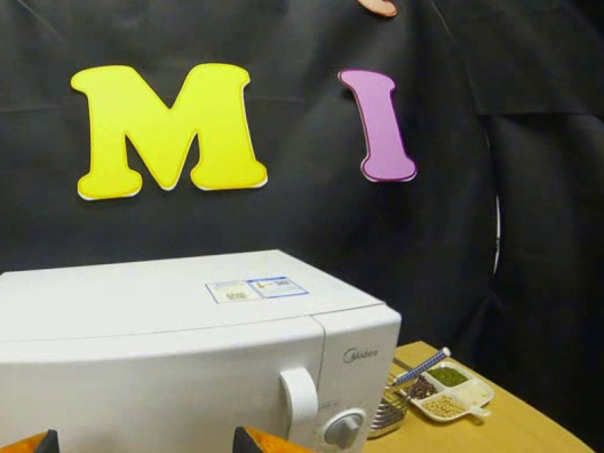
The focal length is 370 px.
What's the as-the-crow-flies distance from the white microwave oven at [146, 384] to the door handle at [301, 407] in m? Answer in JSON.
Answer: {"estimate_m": 0.105}
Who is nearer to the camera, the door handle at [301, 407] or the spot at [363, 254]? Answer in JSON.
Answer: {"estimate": "door handle at [301, 407]"}
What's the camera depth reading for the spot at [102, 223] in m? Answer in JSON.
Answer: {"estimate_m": 0.545}
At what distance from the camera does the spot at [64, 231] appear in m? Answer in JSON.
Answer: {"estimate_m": 0.508}
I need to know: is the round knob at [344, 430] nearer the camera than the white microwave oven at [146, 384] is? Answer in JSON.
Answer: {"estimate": false}
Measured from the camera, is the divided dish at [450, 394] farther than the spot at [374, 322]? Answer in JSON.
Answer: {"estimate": true}
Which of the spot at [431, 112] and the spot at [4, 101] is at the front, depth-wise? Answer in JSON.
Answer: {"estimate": "spot at [4, 101]"}
